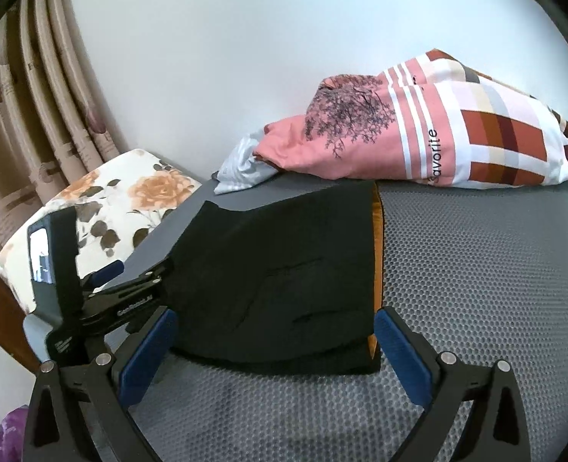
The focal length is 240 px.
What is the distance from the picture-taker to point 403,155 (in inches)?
13.28

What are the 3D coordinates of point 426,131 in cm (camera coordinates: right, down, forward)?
(23.7, -16.6, 31.1)

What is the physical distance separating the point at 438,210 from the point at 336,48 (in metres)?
0.411

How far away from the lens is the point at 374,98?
374 millimetres

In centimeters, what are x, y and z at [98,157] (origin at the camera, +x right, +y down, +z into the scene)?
(-71.6, -29.3, 67.0)

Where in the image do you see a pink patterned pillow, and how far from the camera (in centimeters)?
(428, 133), 30.9 centimeters

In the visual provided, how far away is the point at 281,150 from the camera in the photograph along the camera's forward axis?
1.617 ft

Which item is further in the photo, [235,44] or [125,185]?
[125,185]

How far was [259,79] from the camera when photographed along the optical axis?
51.3 cm

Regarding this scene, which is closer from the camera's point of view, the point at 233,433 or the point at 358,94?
the point at 233,433

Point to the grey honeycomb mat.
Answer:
(485, 286)

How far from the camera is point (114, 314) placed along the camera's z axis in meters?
0.155

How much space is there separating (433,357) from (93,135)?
1.062 m

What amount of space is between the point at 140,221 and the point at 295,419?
56.2cm

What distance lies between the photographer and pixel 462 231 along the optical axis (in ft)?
0.884

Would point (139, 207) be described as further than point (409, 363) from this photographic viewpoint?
Yes

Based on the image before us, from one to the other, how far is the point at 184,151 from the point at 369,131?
642 millimetres

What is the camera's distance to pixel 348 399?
163mm

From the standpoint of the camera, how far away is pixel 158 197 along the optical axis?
1.944 ft
